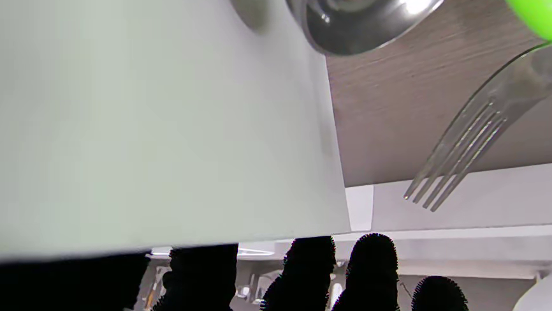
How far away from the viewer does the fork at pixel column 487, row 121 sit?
Around 3.9 in

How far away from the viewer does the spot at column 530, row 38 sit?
Around 6.7 in

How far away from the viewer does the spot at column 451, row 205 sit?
Around 14.2 in

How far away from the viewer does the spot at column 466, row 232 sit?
Around 13.4 in

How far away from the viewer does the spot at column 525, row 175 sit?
Around 13.2 in

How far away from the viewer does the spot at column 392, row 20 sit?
Around 2.6 in

